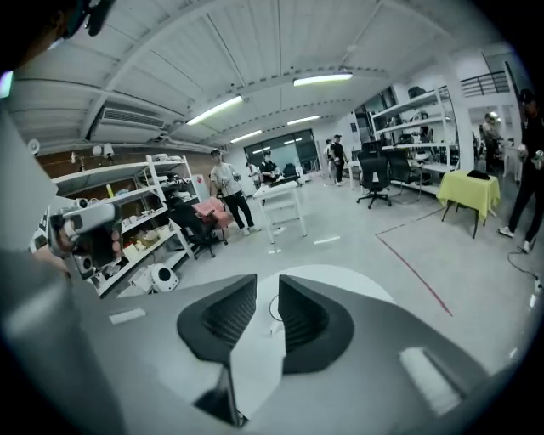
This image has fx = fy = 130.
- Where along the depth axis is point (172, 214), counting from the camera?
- about 167.5 cm
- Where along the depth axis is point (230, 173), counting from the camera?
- about 223.5 cm
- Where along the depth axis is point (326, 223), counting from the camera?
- about 202.7 cm
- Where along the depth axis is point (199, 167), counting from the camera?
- about 409.6 cm
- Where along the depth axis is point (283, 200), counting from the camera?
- about 188.7 cm
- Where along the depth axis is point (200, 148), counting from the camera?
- about 391.7 cm
